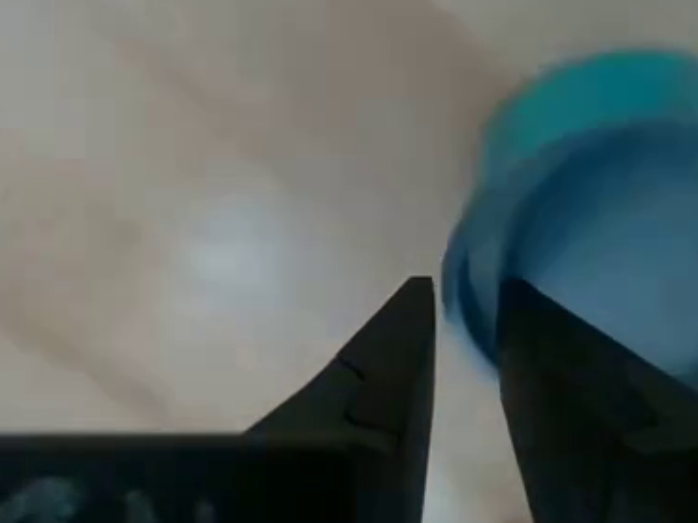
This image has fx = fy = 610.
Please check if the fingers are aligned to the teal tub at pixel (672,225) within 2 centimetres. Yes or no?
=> no
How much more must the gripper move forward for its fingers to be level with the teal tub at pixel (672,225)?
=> 0.5 inches
